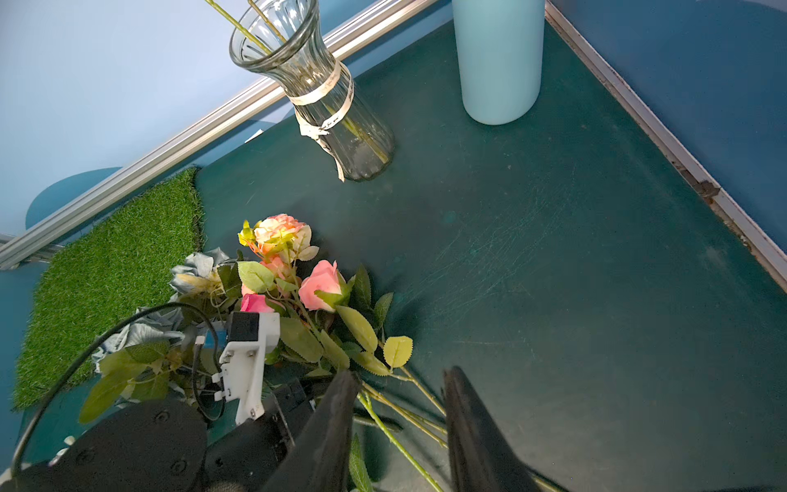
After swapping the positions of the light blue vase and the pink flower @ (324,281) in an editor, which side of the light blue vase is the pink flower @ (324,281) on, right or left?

right

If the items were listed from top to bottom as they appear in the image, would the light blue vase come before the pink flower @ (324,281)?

yes

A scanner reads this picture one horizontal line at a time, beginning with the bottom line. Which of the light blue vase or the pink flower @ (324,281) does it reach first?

the pink flower

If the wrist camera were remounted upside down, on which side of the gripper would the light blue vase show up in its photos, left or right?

left

